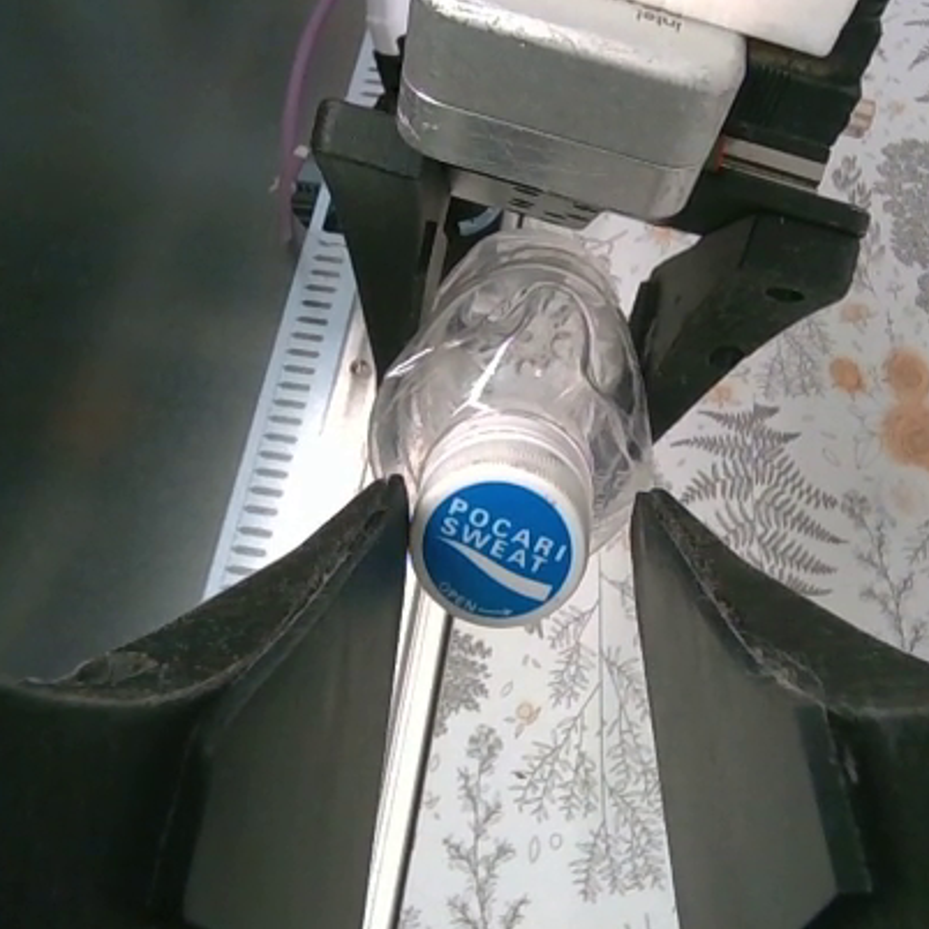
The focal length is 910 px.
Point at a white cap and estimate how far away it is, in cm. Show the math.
Location: (502, 525)
Endpoints: (501, 414), (501, 625)
Size in the image = 625 - 414 = 211 px
Physical size ~ 3.6 cm
Depth = focal length * physical size / size in the image = 910 * 3.6 / 211 = 15.5 cm
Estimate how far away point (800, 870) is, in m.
0.063
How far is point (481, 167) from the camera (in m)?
0.123
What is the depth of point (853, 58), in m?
0.113
